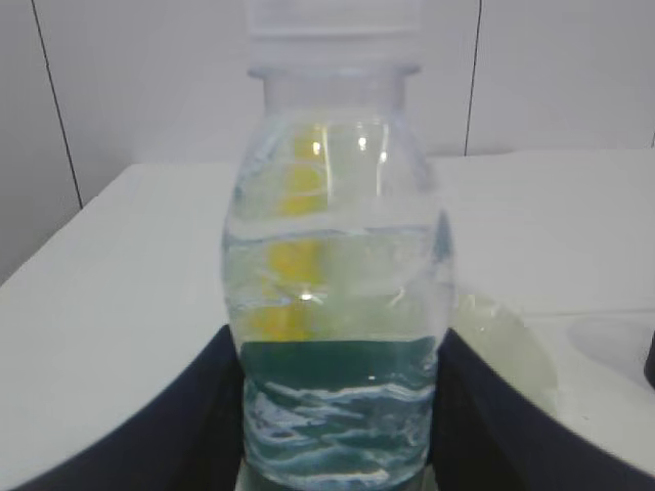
pixel (x=243, y=395) camera range ... 0.109 m
pixel (x=225, y=440) depth from viewpoint ... 0.099 m
measured depth of pixel (x=137, y=168) ... 1.084 m
pixel (x=612, y=326) minus pixel (x=468, y=425) depth ... 0.421 m
pixel (x=491, y=223) z distance from camera ... 0.763 m
pixel (x=511, y=243) camera distance ... 0.697 m
